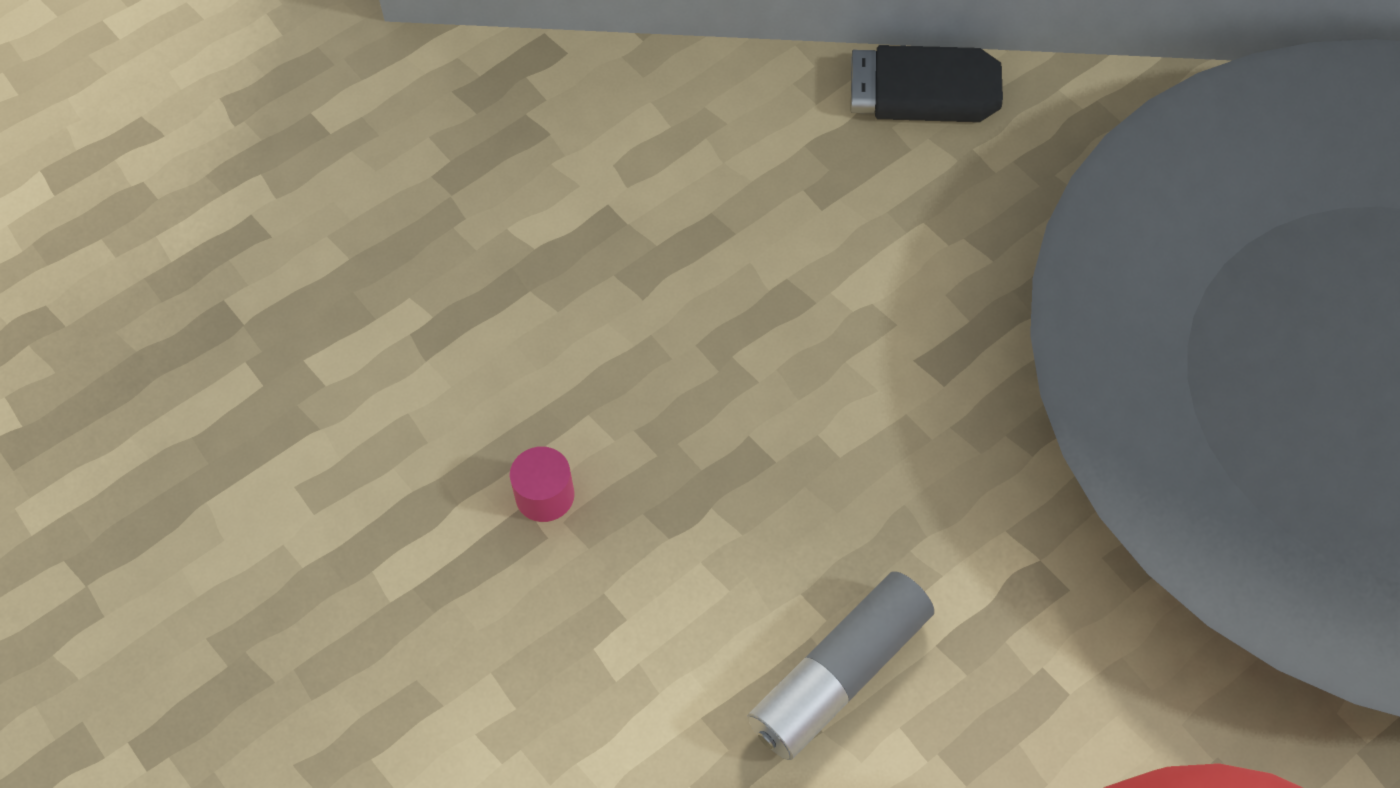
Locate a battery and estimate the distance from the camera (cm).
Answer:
(841,665), 39.1 cm

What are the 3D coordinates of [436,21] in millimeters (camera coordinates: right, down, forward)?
(-79, -112, 512)

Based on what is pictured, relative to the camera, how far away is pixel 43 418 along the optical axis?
44.6cm

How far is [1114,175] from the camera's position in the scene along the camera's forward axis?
1.486 ft

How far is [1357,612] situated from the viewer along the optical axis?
0.400m

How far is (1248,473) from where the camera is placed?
425 millimetres

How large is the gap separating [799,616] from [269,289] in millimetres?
172

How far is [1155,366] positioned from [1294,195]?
71 mm

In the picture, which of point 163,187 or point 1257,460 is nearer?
point 1257,460

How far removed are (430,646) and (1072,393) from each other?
6.62 inches

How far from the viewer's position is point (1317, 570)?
0.409 m

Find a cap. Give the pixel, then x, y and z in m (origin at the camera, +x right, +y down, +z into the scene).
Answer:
(542, 484), at (-0.039, 0.022, 0.419)

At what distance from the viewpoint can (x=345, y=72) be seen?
0.504 meters

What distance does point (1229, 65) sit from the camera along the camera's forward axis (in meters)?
0.468

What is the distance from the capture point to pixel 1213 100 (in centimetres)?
46.5

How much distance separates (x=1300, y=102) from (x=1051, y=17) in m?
0.073

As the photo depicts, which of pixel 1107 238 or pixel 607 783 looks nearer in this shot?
pixel 607 783

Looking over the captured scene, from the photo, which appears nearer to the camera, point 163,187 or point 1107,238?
point 1107,238

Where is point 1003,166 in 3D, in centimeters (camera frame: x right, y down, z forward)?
(8.5, -6.4, 48.1)
